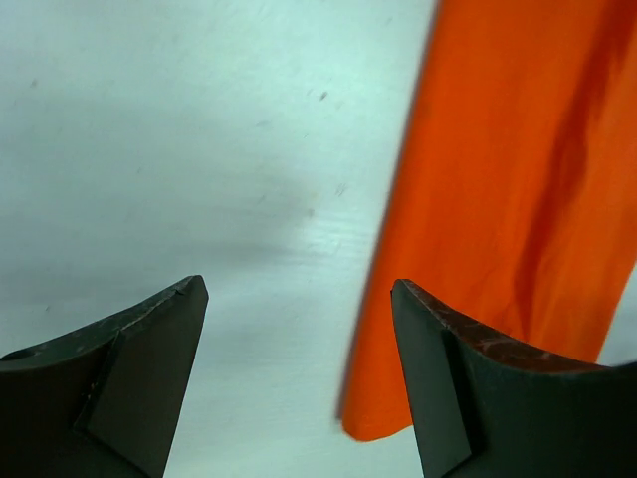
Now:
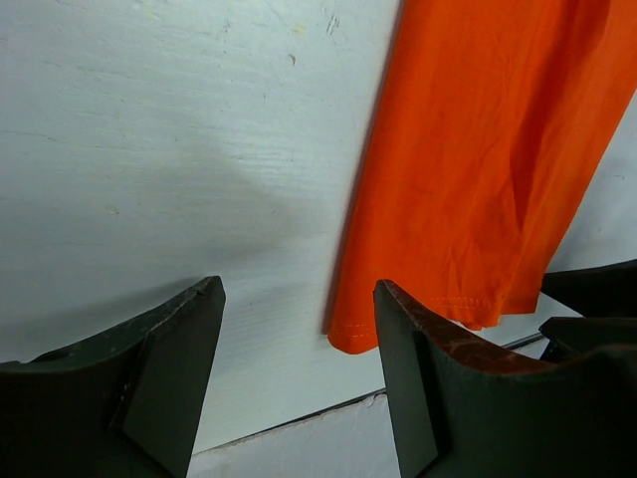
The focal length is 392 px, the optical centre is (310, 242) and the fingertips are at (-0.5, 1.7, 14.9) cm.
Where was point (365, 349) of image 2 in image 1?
[377, 436]
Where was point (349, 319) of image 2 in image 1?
[362, 408]
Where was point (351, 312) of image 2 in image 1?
[363, 401]
